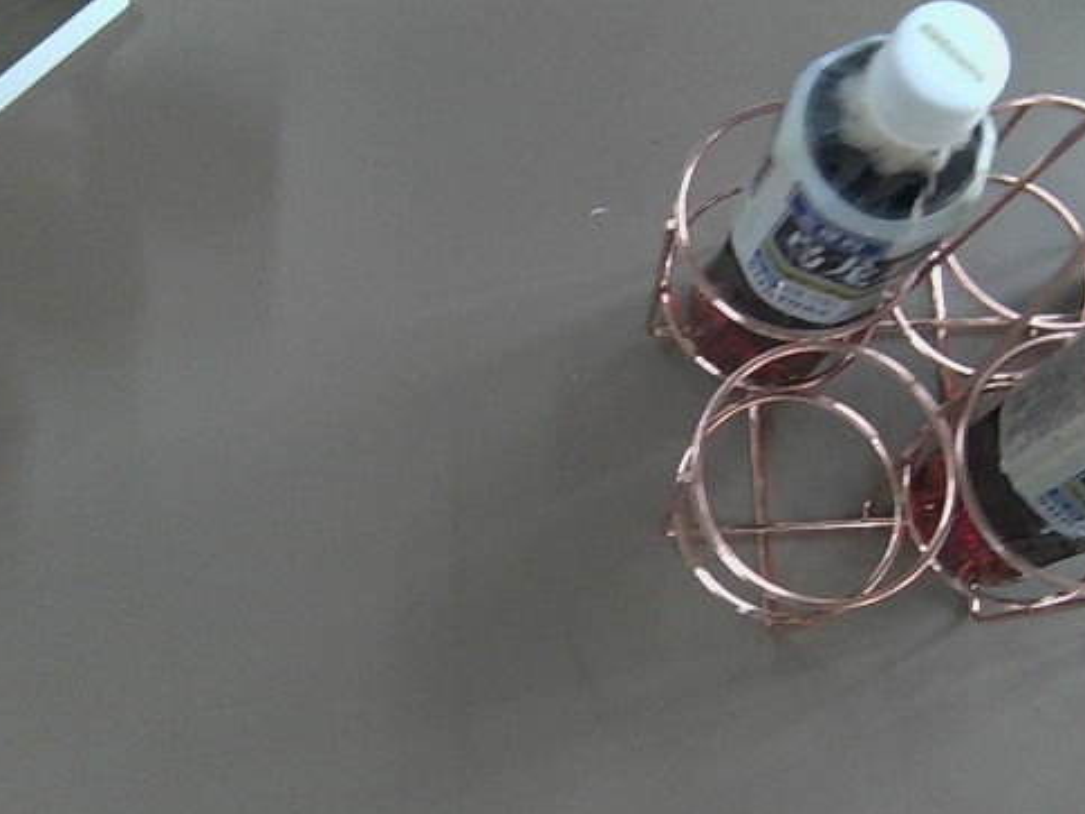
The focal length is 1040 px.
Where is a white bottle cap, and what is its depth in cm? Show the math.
Pixel: (938, 77)
Edges: (889, 38), (986, 111)
Apparent size = √((986 − 889)² + (111 − 38)²) = 121 px
Physical size ≈ 3.0 cm
Distance from the camera = focal length × physical size ÷ apparent size = 1040 × 3.0 ÷ 121 = 25.8 cm
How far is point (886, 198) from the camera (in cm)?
28.3
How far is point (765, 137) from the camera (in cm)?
48.2
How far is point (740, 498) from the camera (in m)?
0.447
